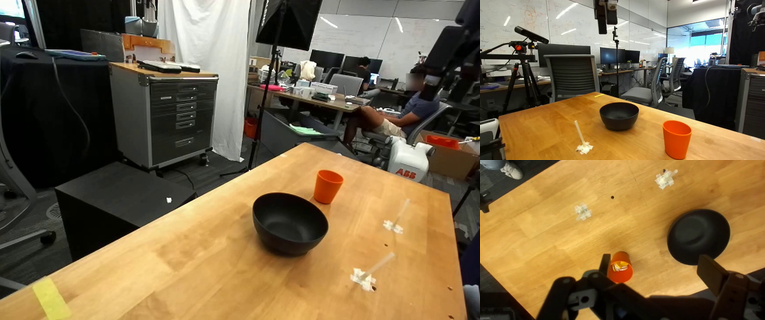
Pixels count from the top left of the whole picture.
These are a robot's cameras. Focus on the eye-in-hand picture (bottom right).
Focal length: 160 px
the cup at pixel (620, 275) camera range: 20 inches.
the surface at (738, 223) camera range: 20 inches.
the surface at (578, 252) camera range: 22 inches.
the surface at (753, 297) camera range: 4 inches.
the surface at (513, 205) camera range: 20 inches.
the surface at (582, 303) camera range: 4 inches.
